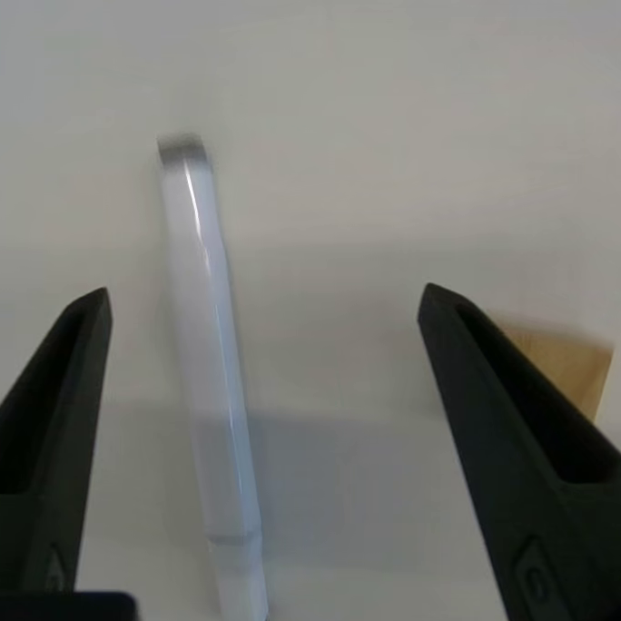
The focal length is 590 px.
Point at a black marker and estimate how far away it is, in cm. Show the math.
Pixel: (211, 380)
Opposite edges: (184, 390), (243, 383)
Apparent size = √((243 - 184)² + (390 - 383)²) = 59 px
Real size ≈ 1.8 cm
Distance from the camera = focal length × real size / apparent size = 590 × 1.8 / 59 = 18.0 cm
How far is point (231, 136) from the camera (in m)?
0.17
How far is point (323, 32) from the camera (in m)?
0.16
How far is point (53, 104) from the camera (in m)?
0.18
